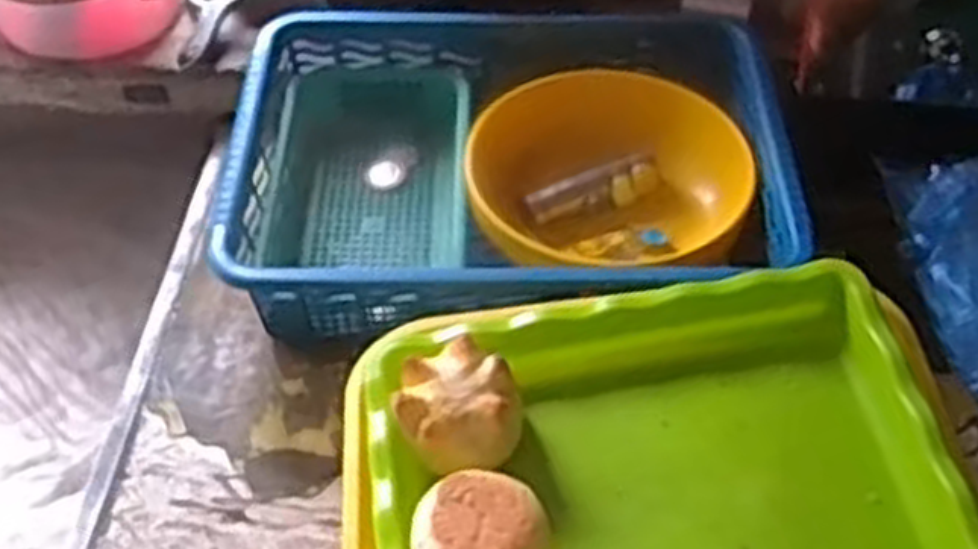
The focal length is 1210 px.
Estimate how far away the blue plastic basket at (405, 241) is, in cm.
81.4
